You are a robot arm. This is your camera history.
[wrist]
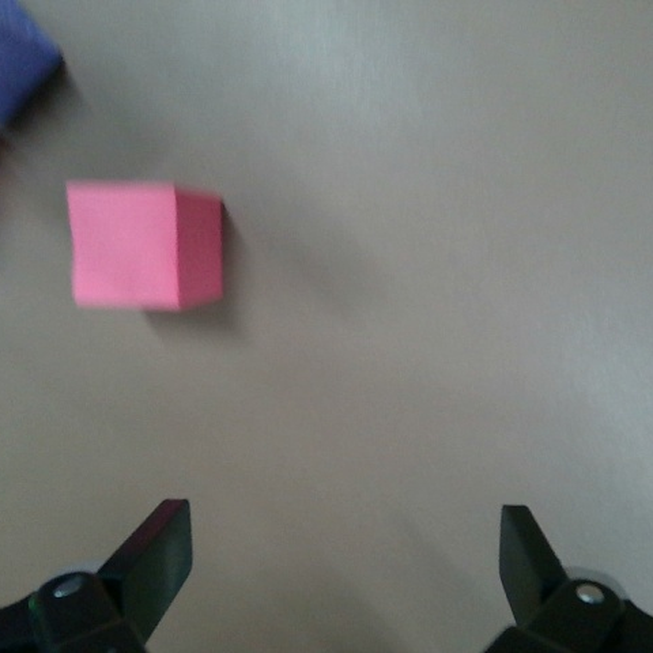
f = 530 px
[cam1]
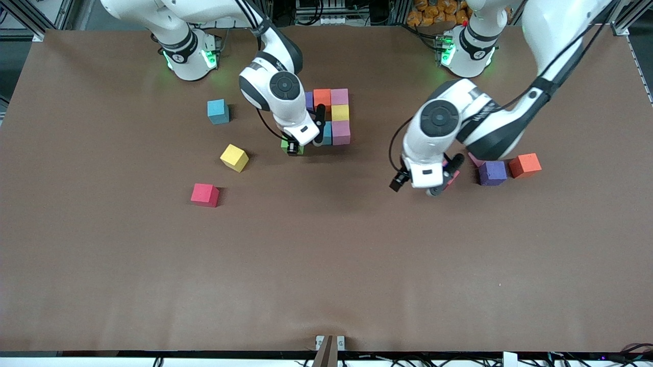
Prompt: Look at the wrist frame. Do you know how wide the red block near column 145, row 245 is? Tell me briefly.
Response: About 79 millimetres, judging by the image.

